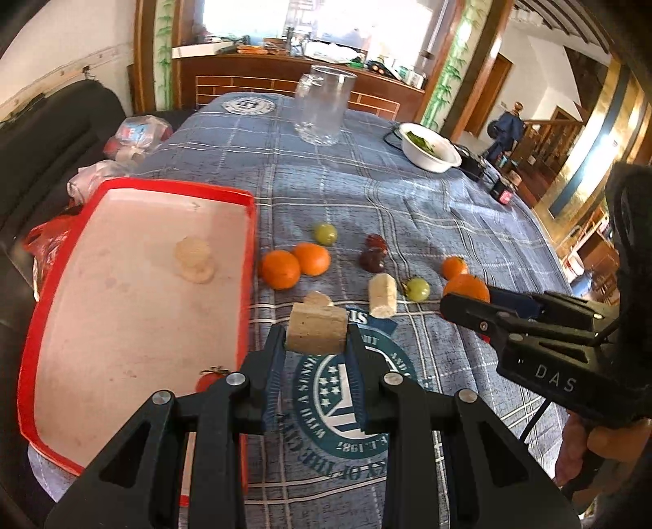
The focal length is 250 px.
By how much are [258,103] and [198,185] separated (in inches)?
15.18

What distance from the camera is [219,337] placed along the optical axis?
0.629 ft

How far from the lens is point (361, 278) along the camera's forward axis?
263 millimetres

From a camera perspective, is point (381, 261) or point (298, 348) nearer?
point (298, 348)

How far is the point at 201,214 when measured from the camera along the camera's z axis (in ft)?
0.871

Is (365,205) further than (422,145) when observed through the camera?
No

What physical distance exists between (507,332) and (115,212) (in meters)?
0.364

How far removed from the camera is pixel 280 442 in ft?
0.502

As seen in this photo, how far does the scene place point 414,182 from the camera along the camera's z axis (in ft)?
1.231

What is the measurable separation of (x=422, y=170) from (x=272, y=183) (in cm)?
32.9

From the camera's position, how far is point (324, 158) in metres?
0.403

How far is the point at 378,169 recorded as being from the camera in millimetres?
420

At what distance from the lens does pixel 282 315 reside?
0.722ft

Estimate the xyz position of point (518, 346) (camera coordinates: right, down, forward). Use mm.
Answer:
(83, 33, 73)

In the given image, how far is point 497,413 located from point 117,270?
1.399 feet

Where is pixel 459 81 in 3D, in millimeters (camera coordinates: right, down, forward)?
(796, -1011, 908)

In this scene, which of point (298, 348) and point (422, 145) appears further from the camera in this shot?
point (422, 145)
